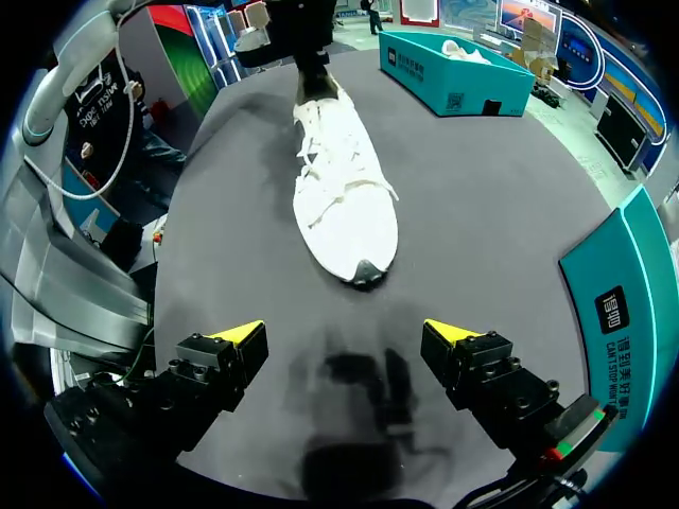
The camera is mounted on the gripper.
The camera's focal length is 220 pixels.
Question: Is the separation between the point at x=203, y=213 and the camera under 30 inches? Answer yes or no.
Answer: Yes

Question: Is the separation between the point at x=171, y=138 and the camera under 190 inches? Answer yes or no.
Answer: Yes

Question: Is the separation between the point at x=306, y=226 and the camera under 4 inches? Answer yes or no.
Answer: No

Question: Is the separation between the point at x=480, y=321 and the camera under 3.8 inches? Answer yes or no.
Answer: No

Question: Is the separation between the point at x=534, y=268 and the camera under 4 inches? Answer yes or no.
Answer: No

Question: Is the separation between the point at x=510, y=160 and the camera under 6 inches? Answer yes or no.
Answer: No

